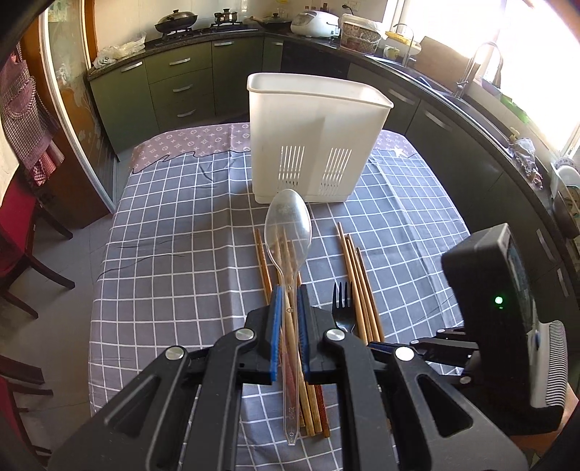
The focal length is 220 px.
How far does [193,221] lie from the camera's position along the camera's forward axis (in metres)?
0.271

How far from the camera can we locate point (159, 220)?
0.873 ft

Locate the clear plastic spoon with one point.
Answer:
(289, 232)

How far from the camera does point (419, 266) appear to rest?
0.266m

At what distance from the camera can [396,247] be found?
281 millimetres

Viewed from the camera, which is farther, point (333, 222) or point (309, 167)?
point (333, 222)

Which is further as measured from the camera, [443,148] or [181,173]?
[443,148]

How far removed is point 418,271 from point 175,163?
410 millimetres

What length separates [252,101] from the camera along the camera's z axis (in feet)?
0.556

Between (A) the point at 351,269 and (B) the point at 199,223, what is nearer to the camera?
(A) the point at 351,269

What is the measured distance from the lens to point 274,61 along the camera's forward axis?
4.033ft

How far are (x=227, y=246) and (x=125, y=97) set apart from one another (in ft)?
5.203

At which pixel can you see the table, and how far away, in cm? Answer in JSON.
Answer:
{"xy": [174, 254], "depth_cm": 24.3}

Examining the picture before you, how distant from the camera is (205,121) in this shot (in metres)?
1.568

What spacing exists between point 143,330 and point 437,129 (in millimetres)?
970

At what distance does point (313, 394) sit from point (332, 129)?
260 mm

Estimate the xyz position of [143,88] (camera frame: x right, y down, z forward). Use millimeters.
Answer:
(-982, -1010, 1022)

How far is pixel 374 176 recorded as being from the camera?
0.352 m

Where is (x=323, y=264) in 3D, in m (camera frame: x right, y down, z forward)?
(0.041, 0.032, 0.256)

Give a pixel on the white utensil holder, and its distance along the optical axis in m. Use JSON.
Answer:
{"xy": [315, 134], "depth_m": 0.205}
